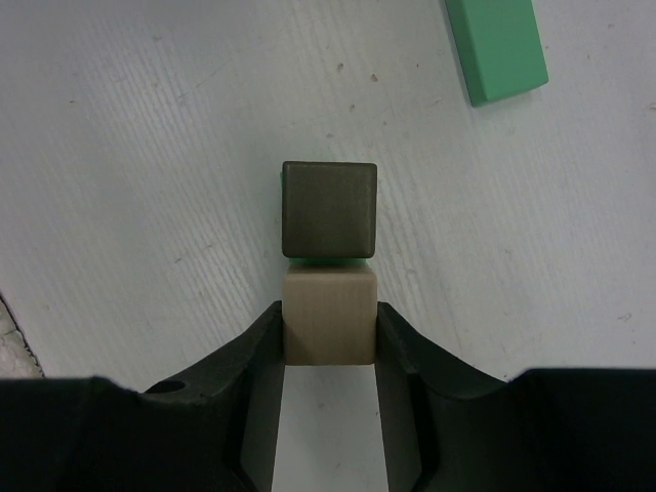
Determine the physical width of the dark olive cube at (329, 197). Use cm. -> 2.8 centimeters
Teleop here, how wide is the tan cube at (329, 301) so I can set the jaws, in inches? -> 1.2 inches
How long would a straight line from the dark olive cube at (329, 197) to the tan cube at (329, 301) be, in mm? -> 33 millimeters
